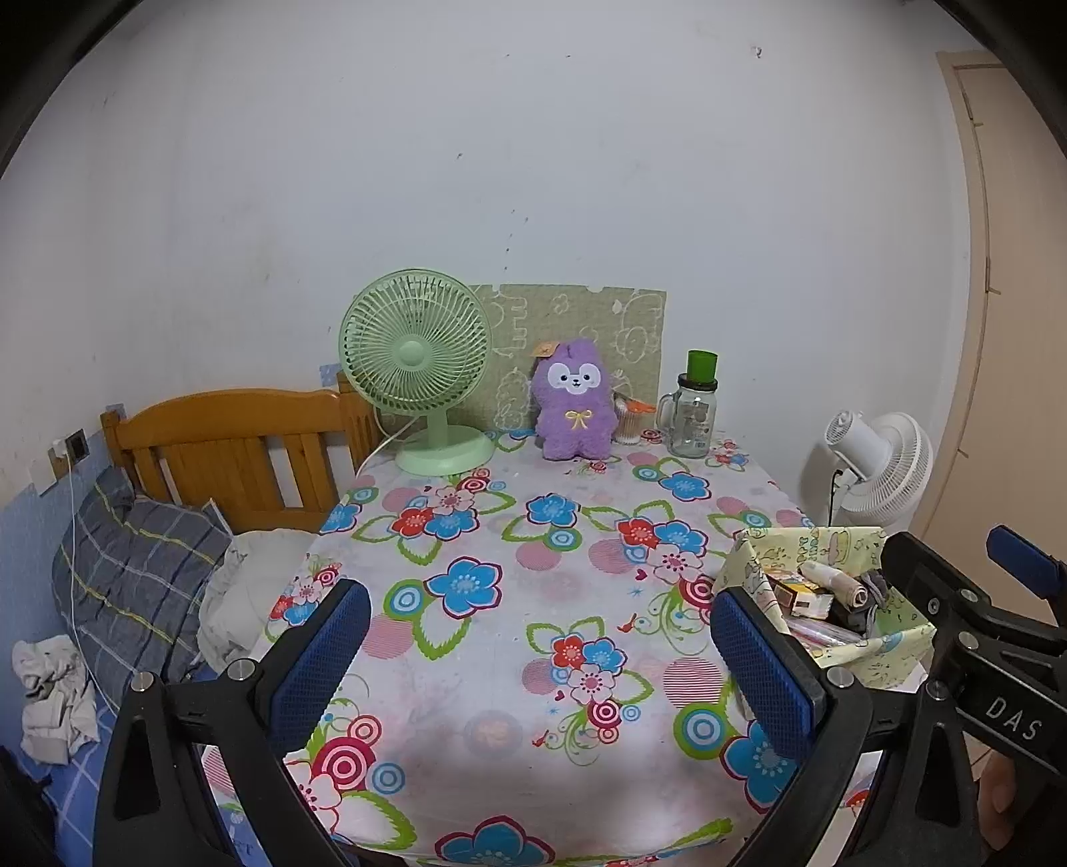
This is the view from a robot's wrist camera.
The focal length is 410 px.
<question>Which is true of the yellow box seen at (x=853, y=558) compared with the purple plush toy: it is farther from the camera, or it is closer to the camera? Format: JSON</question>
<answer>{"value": "closer"}</answer>
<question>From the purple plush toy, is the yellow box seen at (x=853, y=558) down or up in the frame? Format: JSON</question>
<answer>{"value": "down"}</answer>
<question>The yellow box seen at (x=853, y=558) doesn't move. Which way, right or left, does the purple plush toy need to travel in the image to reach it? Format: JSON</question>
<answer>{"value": "right"}</answer>
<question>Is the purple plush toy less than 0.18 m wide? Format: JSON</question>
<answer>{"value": true}</answer>
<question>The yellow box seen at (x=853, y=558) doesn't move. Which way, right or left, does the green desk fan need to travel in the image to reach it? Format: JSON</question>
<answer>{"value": "right"}</answer>
